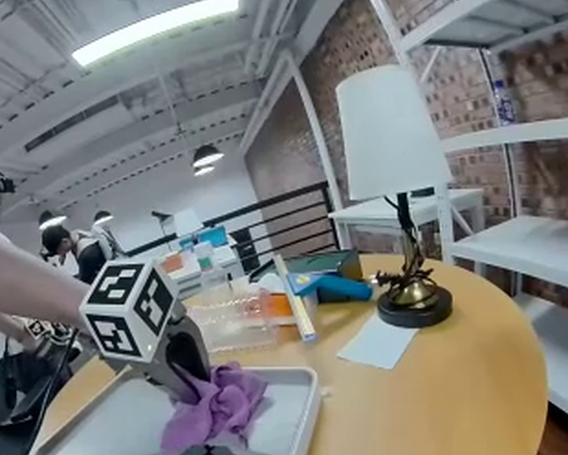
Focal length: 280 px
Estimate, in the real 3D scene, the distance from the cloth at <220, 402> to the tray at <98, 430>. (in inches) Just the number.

8.9

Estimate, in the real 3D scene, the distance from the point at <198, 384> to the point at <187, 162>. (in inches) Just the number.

207.6

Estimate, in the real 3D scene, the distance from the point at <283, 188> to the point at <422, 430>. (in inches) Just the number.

179.2

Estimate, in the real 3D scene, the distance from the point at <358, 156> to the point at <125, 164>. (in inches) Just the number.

206.0

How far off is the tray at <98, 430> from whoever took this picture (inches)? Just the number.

11.1

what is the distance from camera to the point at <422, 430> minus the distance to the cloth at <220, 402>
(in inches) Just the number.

-2.3

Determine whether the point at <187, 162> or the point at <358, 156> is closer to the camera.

point at <358, 156>

